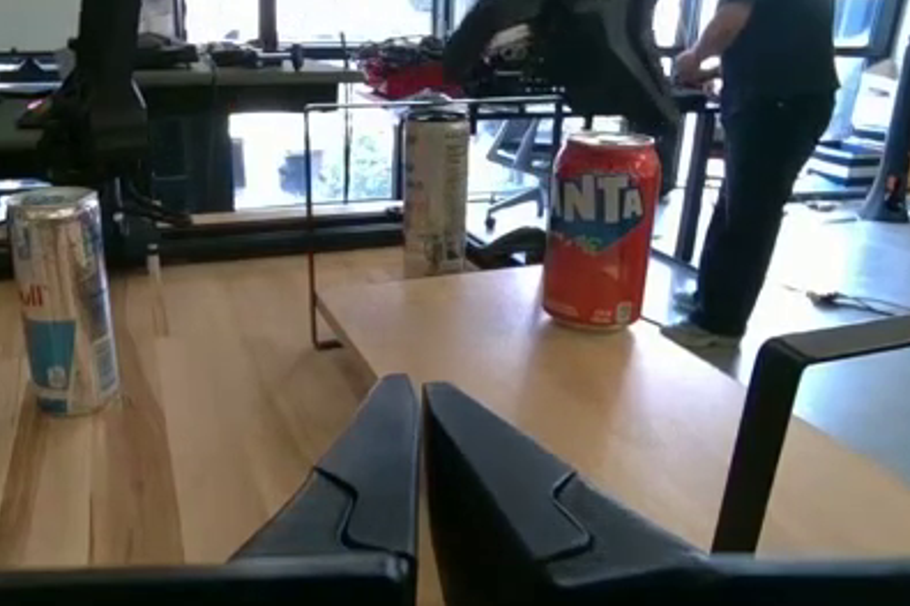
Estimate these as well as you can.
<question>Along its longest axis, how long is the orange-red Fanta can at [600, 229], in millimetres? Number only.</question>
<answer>124</answer>
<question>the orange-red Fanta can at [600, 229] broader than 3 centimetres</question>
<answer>Yes.</answer>
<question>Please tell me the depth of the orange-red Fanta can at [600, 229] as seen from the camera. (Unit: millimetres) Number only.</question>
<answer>467</answer>
